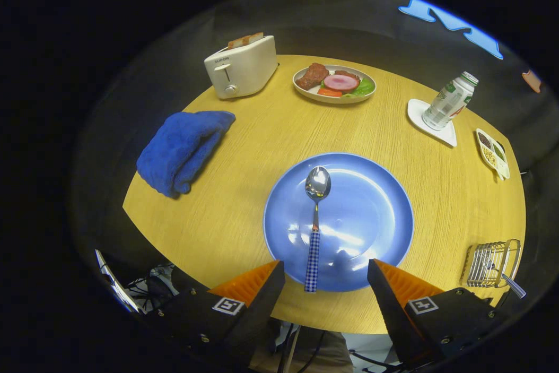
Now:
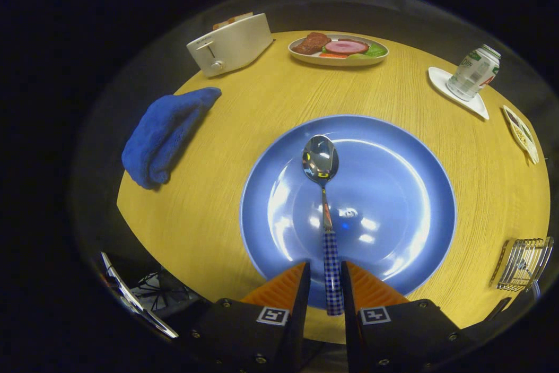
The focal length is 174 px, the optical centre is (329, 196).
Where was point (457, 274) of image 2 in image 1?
[424, 270]
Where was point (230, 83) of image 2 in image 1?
[243, 109]
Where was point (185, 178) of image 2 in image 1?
[205, 191]
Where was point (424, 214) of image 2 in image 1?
[391, 225]
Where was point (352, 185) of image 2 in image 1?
[339, 203]
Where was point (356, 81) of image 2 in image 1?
[347, 119]
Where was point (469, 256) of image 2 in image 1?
[433, 257]
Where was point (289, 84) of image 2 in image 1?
[294, 119]
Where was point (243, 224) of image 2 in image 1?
[264, 228]
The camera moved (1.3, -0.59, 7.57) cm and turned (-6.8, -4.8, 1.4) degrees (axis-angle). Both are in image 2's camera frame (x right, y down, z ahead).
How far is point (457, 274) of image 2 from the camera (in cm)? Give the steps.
Same point in image 1: (424, 270)
Lens distortion: too large to triangulate
Estimated depth ~ 15.7 cm
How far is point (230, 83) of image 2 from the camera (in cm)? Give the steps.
Same point in image 1: (243, 109)
Lens distortion: too large to triangulate
Estimated depth ~ 22.4 cm
